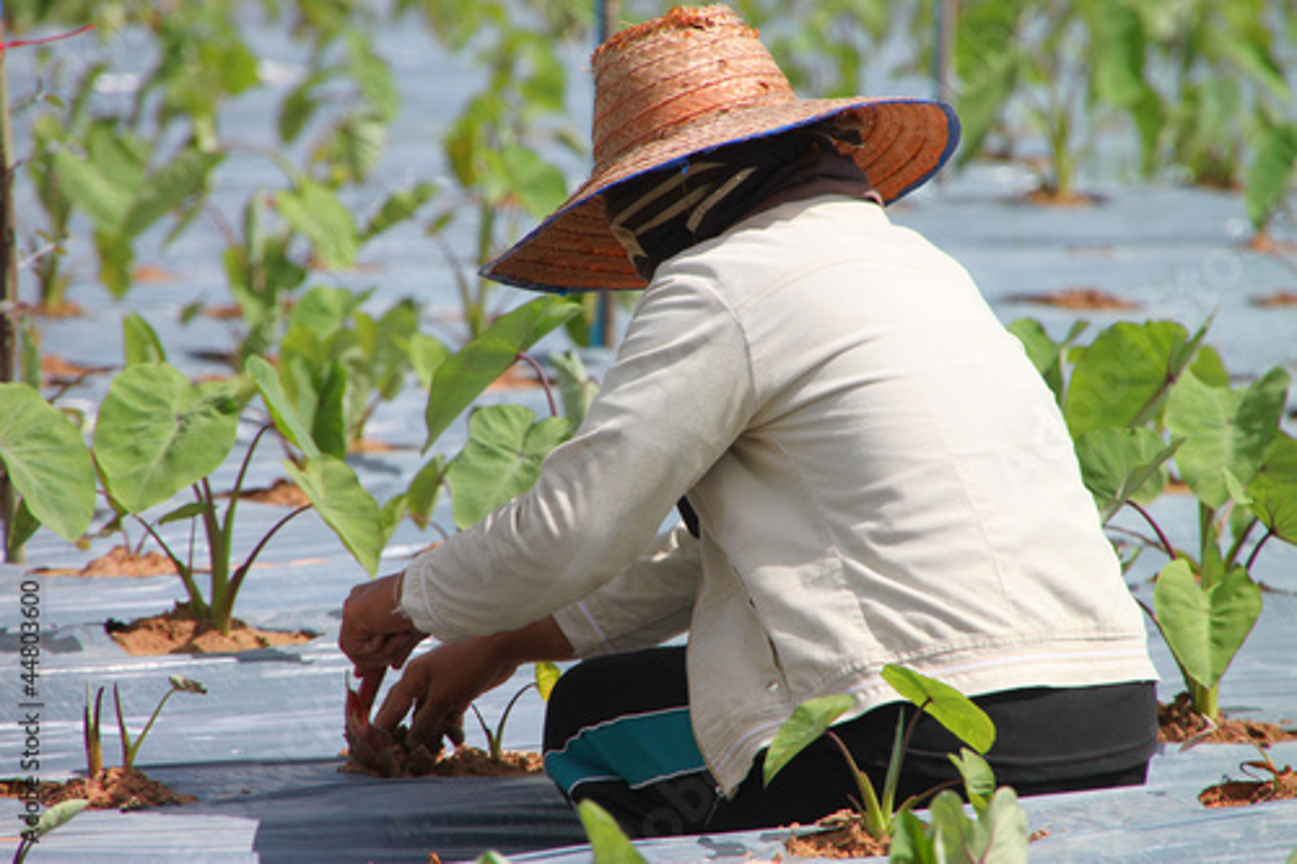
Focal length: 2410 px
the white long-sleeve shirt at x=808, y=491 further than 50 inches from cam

yes

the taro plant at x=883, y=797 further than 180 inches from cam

no

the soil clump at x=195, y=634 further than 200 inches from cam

no

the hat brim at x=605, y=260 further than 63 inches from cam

yes

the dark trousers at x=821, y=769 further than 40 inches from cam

yes

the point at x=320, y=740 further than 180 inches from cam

no

